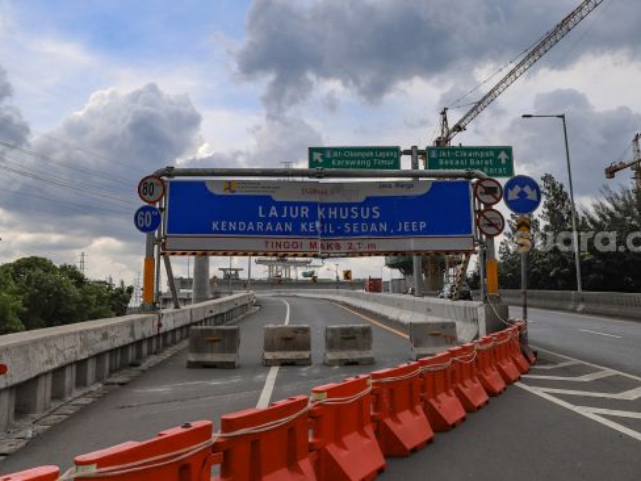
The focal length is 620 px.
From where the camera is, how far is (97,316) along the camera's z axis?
1387 inches

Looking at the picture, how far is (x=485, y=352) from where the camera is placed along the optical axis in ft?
30.5

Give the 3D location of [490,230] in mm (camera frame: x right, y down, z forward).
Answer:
(4063, -236, 15023)

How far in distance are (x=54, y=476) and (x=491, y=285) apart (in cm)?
1321

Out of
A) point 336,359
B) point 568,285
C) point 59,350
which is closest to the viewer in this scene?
point 59,350

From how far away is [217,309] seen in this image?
24871 mm

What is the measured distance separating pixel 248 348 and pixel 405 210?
5.31m

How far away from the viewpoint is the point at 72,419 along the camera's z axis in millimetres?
7288

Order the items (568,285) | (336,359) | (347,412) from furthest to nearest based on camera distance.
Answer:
(568,285) > (336,359) > (347,412)

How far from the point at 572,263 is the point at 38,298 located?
37.8 m

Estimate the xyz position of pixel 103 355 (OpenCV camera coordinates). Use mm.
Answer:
(-3661, 1935, 10317)

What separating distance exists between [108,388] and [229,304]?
1979 cm

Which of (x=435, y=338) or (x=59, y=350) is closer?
(x=59, y=350)

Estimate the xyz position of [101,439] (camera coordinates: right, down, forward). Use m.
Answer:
(-2.27, 2.07, 6.36)

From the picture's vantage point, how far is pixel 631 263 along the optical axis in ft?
140

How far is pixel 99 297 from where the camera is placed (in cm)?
4153

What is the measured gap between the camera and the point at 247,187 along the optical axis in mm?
15619

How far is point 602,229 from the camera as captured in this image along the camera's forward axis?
2109 inches

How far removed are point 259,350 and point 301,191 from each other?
4.14 meters

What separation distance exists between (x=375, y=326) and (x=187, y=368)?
12.1 m

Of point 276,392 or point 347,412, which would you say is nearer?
point 347,412

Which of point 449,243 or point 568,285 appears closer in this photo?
point 449,243

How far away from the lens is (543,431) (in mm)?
6878
